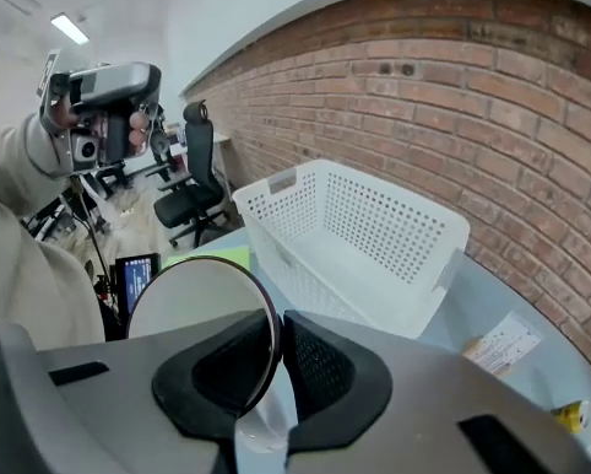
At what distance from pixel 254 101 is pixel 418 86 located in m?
0.988

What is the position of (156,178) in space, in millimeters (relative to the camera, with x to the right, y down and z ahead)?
(-2561, -1043, 2741)

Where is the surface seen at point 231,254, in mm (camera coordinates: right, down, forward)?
(-168, 49, 468)

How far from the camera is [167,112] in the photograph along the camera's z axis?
2721 mm

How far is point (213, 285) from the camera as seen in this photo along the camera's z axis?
11.2 cm

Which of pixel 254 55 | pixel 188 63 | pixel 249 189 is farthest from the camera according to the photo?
pixel 188 63

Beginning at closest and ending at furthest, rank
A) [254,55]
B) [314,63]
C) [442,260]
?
1. [442,260]
2. [314,63]
3. [254,55]

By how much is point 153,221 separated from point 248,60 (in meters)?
1.991

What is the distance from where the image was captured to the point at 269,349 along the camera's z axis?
0.321ft

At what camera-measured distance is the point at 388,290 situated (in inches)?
15.37

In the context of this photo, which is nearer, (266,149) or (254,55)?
(254,55)

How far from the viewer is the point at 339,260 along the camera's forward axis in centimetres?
46.0

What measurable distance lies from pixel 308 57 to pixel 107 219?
10.548ft

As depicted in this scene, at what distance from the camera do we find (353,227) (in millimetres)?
450

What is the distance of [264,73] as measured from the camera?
77.2 cm

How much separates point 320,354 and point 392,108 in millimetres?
617

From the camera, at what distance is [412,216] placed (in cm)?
31.5

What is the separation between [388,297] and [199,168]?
4.882 feet

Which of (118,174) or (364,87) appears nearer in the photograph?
(364,87)

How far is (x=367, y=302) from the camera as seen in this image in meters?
0.381

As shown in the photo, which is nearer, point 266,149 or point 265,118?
point 265,118

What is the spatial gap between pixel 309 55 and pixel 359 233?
0.700 metres

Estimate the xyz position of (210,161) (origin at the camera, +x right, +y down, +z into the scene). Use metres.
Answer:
(-0.613, -0.543, 1.177)
